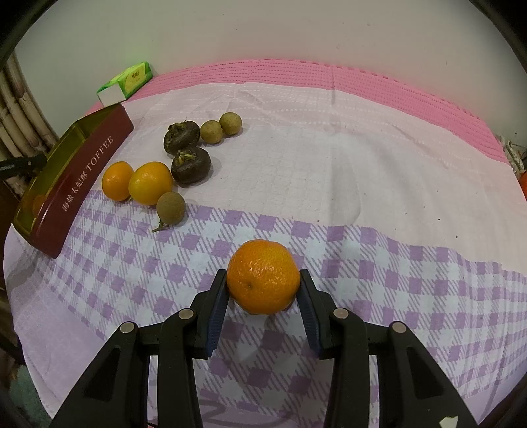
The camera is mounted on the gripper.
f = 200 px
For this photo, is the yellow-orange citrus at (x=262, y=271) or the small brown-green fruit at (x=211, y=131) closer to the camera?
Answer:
The nearer one is the yellow-orange citrus.
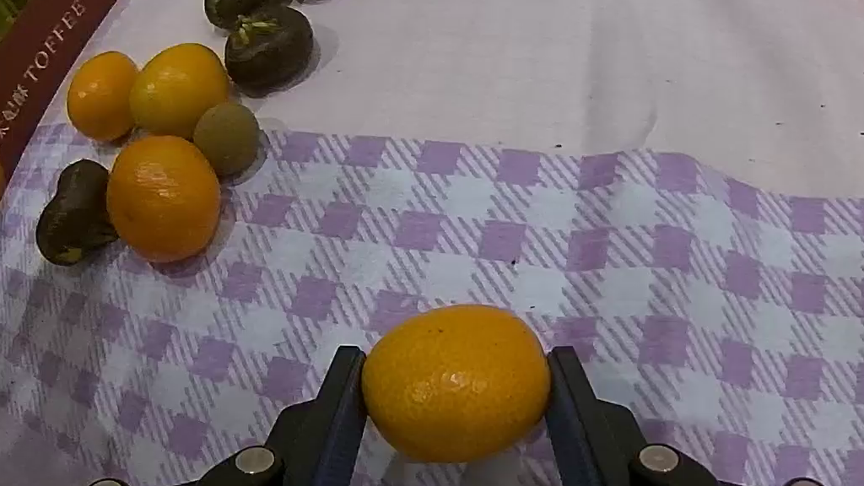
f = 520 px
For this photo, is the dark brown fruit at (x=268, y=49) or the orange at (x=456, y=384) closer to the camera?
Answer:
The nearer one is the orange.
